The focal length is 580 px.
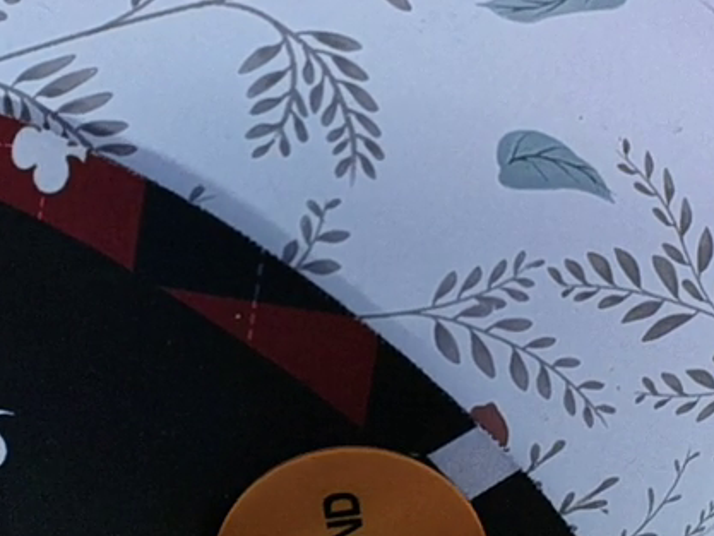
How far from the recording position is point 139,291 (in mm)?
95

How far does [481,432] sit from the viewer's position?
0.316ft

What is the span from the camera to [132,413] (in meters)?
0.09

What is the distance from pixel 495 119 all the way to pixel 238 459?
0.07 metres

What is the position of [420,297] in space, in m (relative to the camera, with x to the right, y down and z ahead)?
(0.011, 0.005, 0.099)

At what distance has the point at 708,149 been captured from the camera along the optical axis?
103 millimetres

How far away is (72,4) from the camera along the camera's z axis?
0.10 m

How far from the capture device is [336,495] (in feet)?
0.29

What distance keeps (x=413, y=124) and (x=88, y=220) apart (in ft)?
0.20

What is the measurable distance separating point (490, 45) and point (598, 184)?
33 millimetres

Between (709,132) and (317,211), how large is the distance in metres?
0.08

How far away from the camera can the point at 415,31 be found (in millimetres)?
101

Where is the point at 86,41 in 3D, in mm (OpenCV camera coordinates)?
(-52, -43, 98)

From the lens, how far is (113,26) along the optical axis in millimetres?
98

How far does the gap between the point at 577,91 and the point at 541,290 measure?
3.8cm

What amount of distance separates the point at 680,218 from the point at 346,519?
0.08 metres

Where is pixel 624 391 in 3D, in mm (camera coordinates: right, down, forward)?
(50, 23, 101)

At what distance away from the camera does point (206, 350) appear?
95 mm
